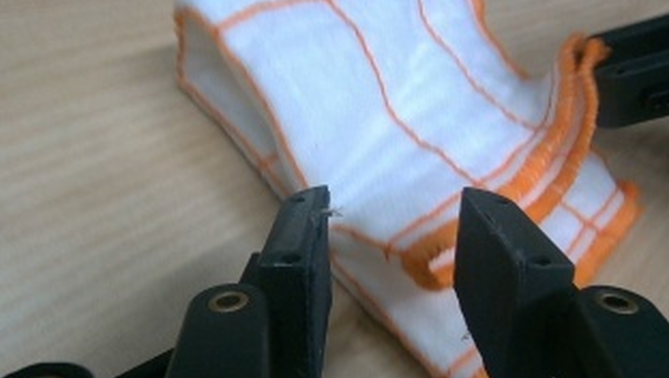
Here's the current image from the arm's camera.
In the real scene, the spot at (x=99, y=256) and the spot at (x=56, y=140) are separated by 3.9 cm, point to point.
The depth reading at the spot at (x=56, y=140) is 13.7 cm.
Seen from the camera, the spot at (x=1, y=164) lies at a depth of 12.8 cm.
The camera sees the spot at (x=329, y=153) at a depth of 14.1 cm.
